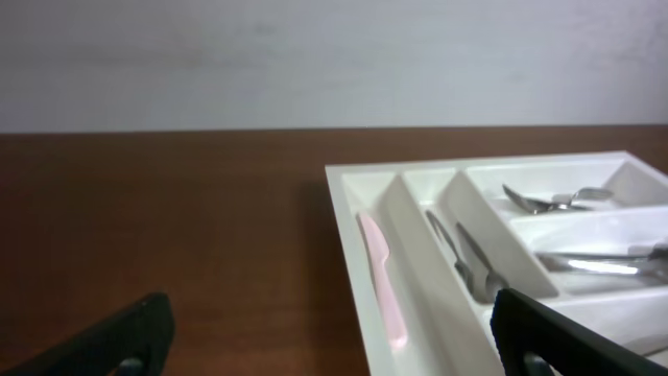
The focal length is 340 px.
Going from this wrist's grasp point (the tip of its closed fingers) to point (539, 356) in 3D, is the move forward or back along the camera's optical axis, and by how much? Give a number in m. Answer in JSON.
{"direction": "back", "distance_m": 0.019}

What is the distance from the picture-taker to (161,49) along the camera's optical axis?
0.534 metres

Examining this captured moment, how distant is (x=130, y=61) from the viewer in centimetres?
54.0

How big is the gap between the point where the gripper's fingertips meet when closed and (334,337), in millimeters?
221

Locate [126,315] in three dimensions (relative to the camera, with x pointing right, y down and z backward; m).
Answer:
(-0.048, 0.029, -0.077)

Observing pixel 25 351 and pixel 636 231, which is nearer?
pixel 25 351

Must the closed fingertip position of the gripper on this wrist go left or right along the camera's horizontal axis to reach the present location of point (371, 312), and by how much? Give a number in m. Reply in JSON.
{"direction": "right", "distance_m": 0.029}

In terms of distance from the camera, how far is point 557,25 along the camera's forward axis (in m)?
0.568

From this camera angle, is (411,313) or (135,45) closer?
(411,313)

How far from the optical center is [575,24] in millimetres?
569

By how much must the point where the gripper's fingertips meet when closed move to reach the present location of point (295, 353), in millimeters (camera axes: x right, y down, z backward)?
(-32, 103, -186)

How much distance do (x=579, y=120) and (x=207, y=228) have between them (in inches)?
28.83

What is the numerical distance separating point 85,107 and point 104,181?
7.57 inches

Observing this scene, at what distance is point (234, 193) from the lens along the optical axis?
1.510 feet

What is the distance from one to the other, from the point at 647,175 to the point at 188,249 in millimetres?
585

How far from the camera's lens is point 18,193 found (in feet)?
1.454

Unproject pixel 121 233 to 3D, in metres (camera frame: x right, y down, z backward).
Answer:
(-0.248, 0.051, -0.390)

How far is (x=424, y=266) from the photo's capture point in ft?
1.122

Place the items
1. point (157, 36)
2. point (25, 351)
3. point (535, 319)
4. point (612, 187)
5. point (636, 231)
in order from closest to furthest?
point (535, 319)
point (25, 351)
point (636, 231)
point (612, 187)
point (157, 36)

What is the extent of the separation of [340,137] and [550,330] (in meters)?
0.550

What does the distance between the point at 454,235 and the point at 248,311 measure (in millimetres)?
247

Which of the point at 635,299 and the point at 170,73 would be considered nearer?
the point at 635,299

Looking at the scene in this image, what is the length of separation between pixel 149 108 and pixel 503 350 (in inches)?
25.30

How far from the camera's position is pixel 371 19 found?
0.538 metres

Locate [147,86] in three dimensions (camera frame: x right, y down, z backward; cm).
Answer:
(-31.5, -17.2, -56.4)

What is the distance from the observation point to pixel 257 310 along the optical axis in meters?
0.314

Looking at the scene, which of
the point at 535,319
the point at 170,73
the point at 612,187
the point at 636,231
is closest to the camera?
the point at 535,319
